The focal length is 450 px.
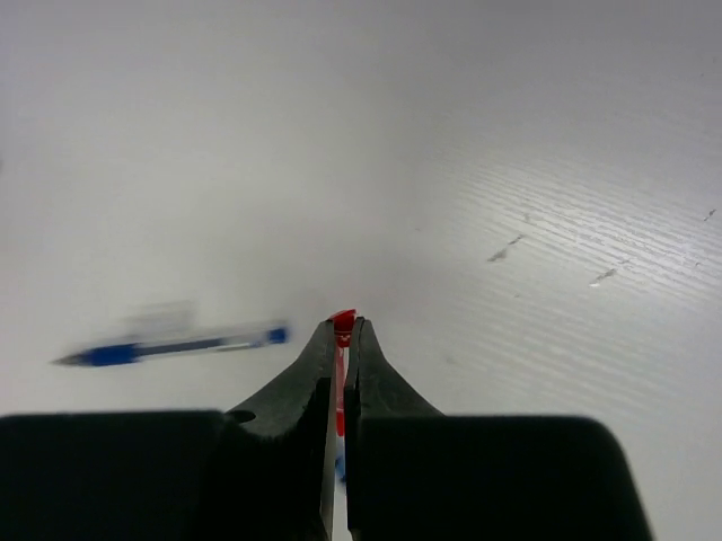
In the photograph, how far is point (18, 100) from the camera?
0.257 metres

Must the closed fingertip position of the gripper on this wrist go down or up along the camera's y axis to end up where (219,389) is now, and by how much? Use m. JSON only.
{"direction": "down", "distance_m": 0.041}

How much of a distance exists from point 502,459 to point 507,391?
0.180 meters

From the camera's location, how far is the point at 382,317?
0.691 ft

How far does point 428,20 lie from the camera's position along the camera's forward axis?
0.203m

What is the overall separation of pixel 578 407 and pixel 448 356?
2.33 inches

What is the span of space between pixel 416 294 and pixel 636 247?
95 millimetres

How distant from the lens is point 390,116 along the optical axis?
0.208 m

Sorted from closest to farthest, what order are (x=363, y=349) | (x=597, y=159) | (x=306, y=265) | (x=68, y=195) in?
(x=363, y=349) < (x=597, y=159) < (x=306, y=265) < (x=68, y=195)

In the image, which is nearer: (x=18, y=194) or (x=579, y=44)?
(x=579, y=44)

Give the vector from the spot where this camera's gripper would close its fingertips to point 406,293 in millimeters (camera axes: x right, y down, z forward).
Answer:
(25, -10, 59)

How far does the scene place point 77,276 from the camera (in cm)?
25.0

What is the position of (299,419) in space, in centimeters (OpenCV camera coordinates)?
(-1.0, 2.3, 7.0)

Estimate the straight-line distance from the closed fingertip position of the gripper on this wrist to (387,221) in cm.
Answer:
7.6

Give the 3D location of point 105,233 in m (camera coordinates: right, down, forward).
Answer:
(-0.143, -0.022, 0.245)

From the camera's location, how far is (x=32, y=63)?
0.833ft

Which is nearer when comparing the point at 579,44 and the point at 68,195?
the point at 579,44

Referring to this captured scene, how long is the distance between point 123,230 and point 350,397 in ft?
0.684

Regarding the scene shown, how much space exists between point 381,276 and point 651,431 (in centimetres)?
13.2

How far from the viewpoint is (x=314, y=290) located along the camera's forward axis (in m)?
0.218

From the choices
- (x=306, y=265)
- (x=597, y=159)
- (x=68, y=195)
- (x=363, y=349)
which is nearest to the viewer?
(x=363, y=349)

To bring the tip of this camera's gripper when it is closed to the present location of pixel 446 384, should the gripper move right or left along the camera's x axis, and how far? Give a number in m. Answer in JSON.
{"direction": "right", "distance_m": 0.043}

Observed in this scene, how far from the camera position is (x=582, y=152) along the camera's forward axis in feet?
0.622

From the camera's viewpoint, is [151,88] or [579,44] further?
[151,88]

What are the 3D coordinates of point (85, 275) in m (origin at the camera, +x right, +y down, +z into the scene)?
(-0.156, 0.001, 0.248)

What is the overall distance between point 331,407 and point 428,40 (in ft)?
0.594

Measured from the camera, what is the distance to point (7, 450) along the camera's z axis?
33 mm
